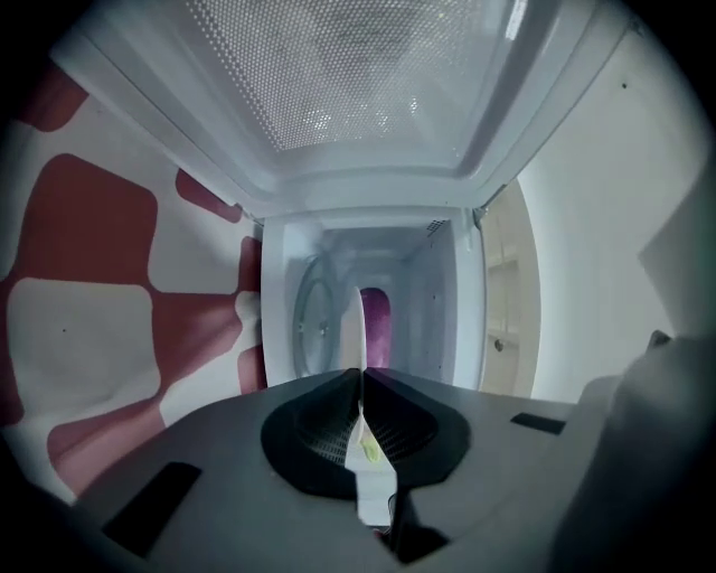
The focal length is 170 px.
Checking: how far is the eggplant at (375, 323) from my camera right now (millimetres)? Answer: approximately 151 mm
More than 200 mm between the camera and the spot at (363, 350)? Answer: no
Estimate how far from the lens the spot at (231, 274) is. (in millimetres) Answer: approximately 134 mm
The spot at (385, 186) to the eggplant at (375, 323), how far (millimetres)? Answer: approximately 119 mm
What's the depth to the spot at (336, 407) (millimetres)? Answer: approximately 76 mm
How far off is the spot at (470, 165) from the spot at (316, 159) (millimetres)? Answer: approximately 110 mm
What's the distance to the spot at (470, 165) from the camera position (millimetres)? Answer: approximately 93 mm
